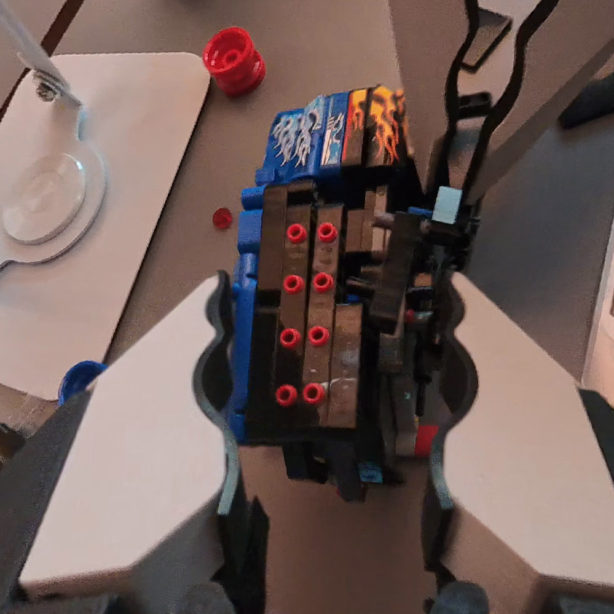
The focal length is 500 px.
depth at the red wheel hub located at (233,59) ... 29.7 cm
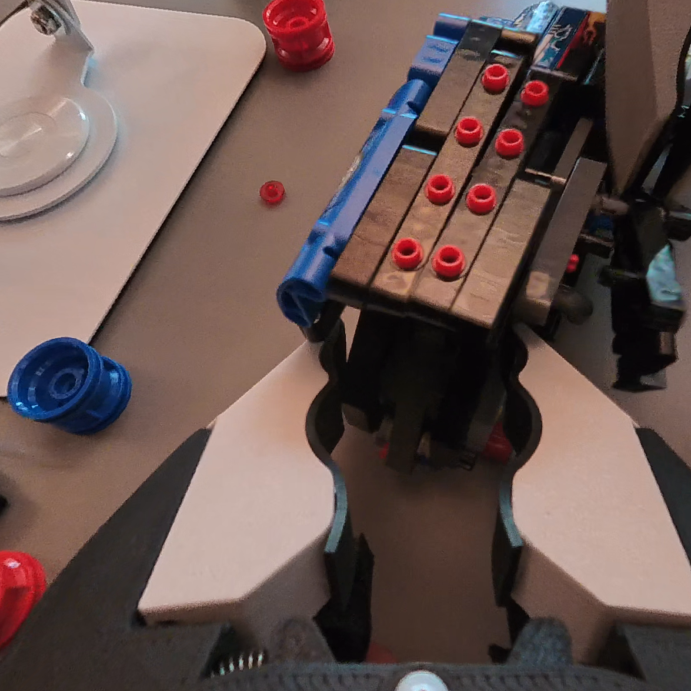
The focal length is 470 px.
depth at the black-and-blue brick chassis located at (447,202) ... 9.9 cm
